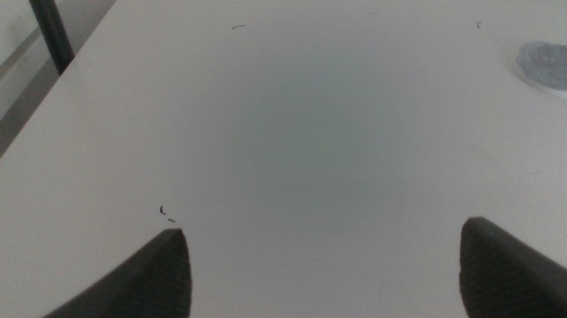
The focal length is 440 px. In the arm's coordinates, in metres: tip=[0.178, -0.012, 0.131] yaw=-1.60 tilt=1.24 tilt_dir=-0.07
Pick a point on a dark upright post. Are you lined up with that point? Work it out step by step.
Dark upright post: pixel (42, 14)
Where the gripper would land if lowered straight down: below the picture
Gap right in the picture: about -0.225 m
Gap up in the picture: about 0.292 m
Picture right, in the arm's axes = (cos(yaw), sin(yaw)) = (cos(-1.60), sin(-1.60)) = (-0.029, -1.000)
Picture up, in the arm's axes = (-sin(yaw), cos(yaw)) = (1.000, -0.029)
Move = gap right * picture right + gap up * picture up = -0.225 * (-0.029, -1.000) + 0.292 * (1.000, -0.029) = (0.299, 0.217) m
Goal = tip + move = (0.178, -0.012) + (0.299, 0.217) = (0.477, 0.205) m
Distance to move = sqrt(0.299^2 + 0.217^2) = 0.369 m
Lined up (within 0.02 m)? 0.369 >= 0.02, so no
